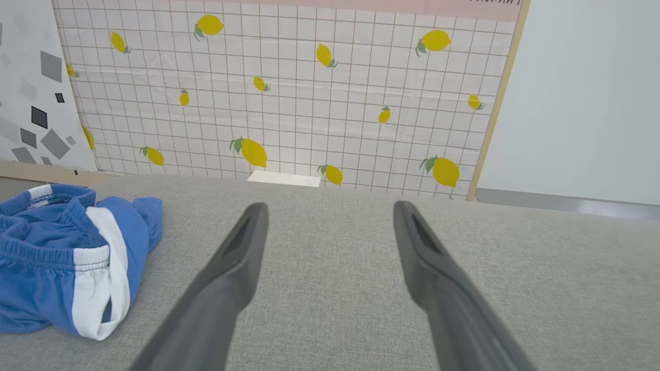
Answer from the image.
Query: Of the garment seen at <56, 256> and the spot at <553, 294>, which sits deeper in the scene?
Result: the spot at <553, 294>
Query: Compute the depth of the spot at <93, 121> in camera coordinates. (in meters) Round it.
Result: around 1.00 m
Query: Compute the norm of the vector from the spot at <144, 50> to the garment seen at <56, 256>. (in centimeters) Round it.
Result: around 86 cm
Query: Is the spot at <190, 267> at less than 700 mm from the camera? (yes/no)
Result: yes
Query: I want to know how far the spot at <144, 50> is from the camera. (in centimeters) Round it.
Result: around 88 cm
